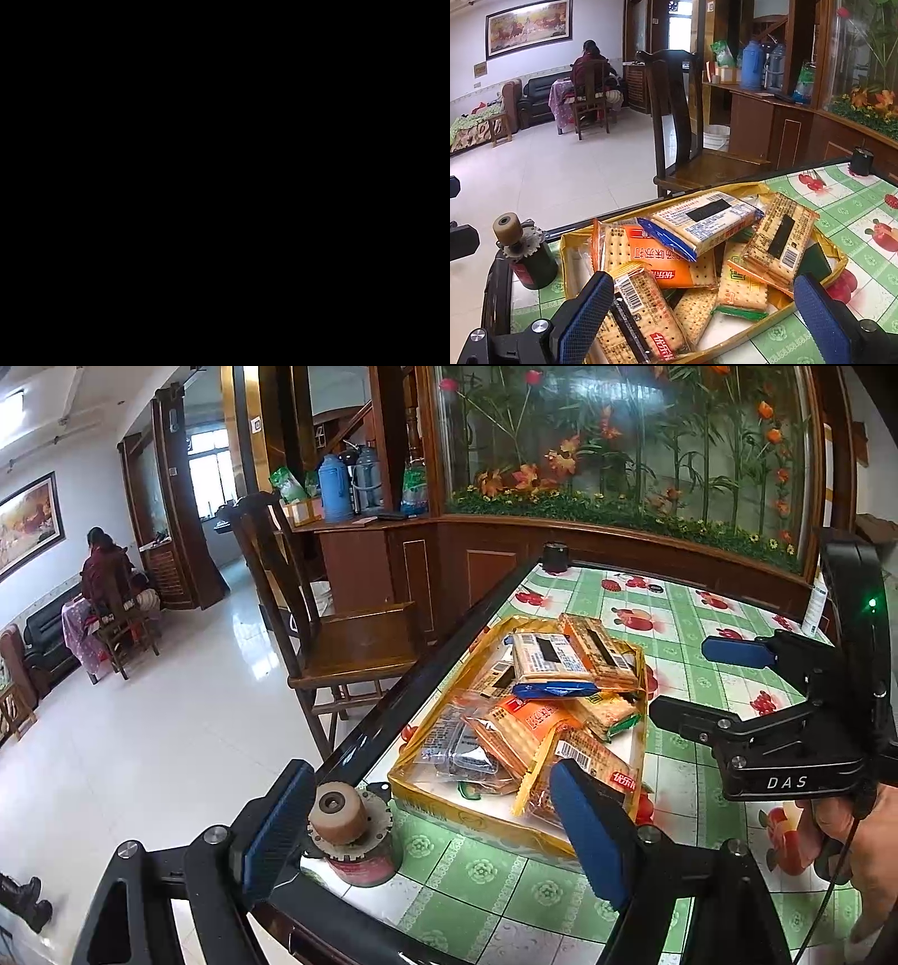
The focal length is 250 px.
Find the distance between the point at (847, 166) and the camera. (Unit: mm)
527
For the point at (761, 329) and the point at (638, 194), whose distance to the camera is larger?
point at (638, 194)
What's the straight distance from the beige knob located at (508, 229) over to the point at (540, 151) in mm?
3017
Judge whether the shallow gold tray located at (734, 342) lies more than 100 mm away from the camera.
yes
